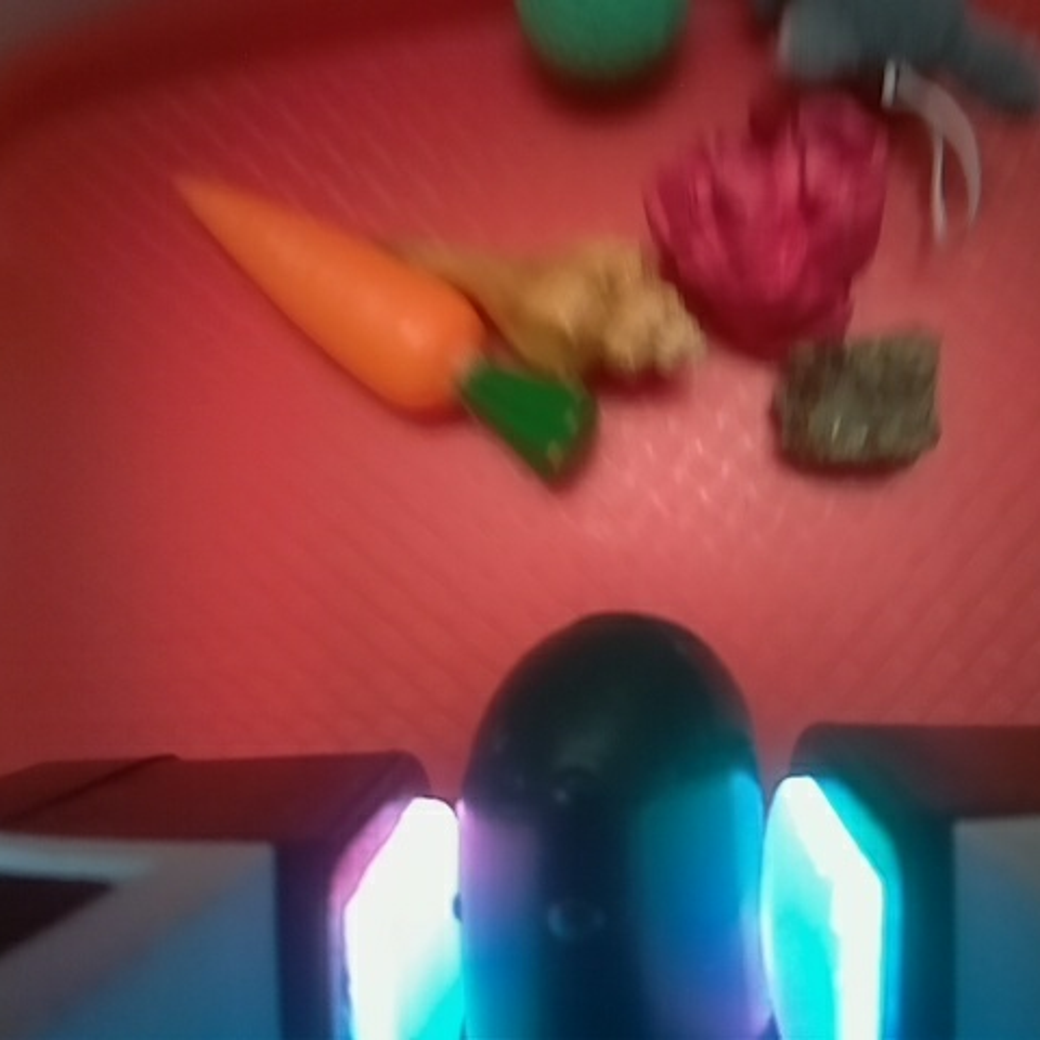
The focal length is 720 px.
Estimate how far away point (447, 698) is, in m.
0.176
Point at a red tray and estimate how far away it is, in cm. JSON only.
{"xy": [196, 551], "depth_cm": 18.3}
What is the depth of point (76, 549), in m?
0.187
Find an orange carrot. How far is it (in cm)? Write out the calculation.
Pixel: (393, 323)
Endpoints: (295, 321), (357, 238)
Size in the image = √((357 - 295)² + (321 - 238)²) = 104 px
Physical size ≈ 2.5 cm
Depth = focal length × physical size / size in the image = 720 × 2.5 / 104 = 17.3 cm
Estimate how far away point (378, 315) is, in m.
0.161
